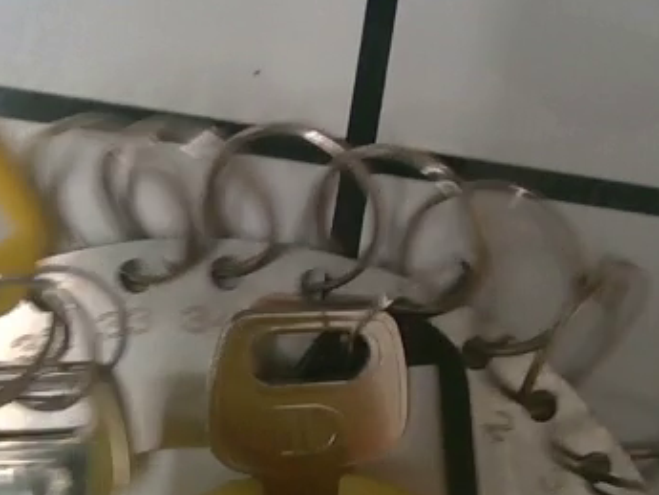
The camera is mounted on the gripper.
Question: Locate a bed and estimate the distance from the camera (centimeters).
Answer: no bed visible

Question: In this picture, how far from the camera is the silver key at 21,467 (centimeters)? Round it.
Answer: 10

Question: How far away from the viewer does the surface at 321,423 sit (centimeters)? Round it.
Answer: 9

